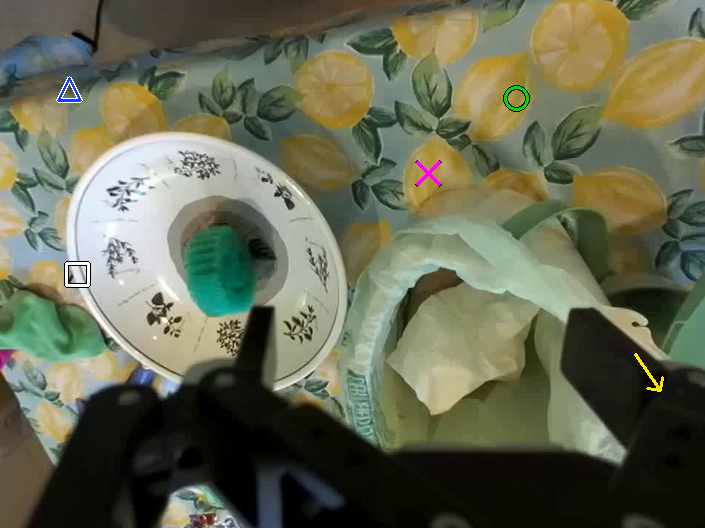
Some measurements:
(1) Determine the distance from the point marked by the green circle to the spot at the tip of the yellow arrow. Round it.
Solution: around 44 centimetres
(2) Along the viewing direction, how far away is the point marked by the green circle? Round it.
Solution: around 51 centimetres
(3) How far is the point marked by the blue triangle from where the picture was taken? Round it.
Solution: around 59 centimetres
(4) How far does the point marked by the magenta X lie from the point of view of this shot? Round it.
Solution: around 56 centimetres
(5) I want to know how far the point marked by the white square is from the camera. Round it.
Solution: around 62 centimetres
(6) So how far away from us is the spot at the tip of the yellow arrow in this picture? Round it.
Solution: around 12 centimetres
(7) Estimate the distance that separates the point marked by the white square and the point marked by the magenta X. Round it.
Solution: around 42 centimetres
